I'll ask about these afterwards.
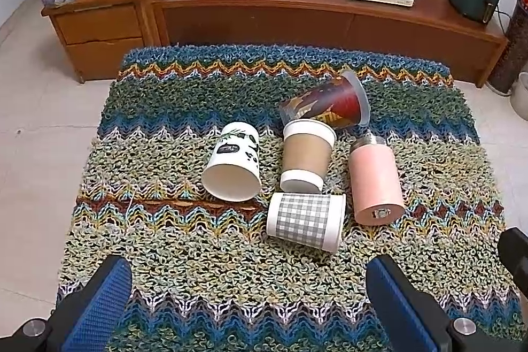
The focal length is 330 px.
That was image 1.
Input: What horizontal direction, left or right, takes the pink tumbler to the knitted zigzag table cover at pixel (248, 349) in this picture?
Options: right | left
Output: left
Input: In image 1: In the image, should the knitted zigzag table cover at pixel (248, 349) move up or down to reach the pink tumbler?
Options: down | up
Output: up
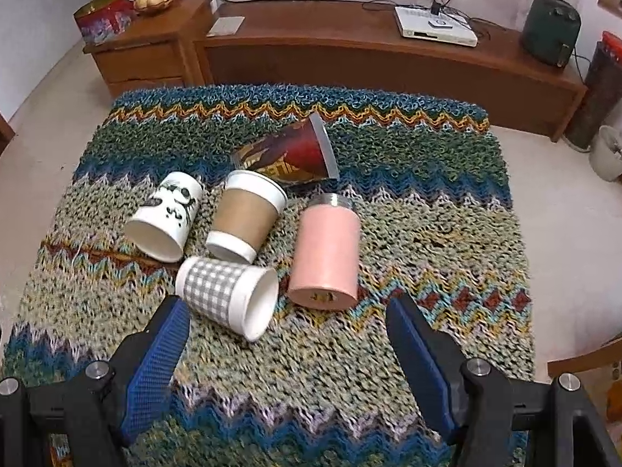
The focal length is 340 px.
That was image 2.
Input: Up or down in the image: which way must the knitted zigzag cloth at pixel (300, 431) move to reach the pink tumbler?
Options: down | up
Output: up
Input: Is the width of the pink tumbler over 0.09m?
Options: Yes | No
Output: No
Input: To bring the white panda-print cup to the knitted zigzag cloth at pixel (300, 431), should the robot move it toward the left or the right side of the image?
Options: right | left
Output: right
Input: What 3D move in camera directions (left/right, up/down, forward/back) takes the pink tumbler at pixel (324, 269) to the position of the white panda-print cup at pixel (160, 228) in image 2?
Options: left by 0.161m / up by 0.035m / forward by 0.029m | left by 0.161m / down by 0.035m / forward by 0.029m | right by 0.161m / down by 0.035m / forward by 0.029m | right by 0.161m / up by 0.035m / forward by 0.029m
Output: left by 0.161m / up by 0.035m / forward by 0.029m
